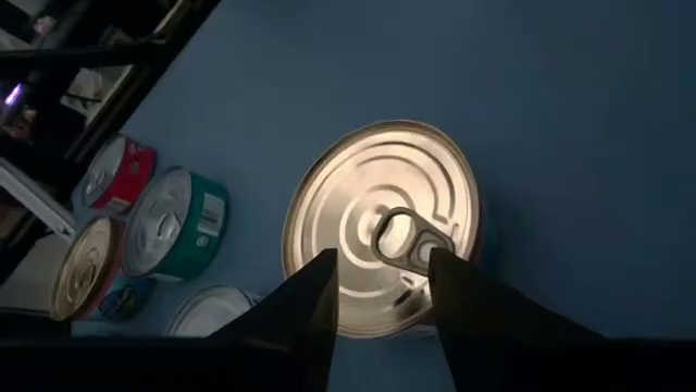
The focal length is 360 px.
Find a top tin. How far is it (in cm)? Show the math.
Pixel: (90, 260)
Endpoints: (55, 318), (114, 220)
Apparent size = √((114 − 55)² + (318 − 220)²) = 114 px
Actual size ≈ 8.2 cm
Distance = focal length × actual size ÷ apparent size = 360 × 8.2 ÷ 114 = 25.9 cm
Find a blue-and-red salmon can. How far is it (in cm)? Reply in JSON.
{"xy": [100, 294], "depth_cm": 25.8}
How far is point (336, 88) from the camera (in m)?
0.253
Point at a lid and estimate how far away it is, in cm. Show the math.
Pixel: (160, 210)
Endpoints: (132, 274), (179, 167)
Apparent size = √((179 − 132)² + (274 − 167)²) = 117 px
Actual size ≈ 8.3 cm
Distance = focal length × actual size ÷ apparent size = 360 × 8.3 ÷ 117 = 25.5 cm
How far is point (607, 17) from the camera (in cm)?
16.1
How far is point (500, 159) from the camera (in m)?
0.164
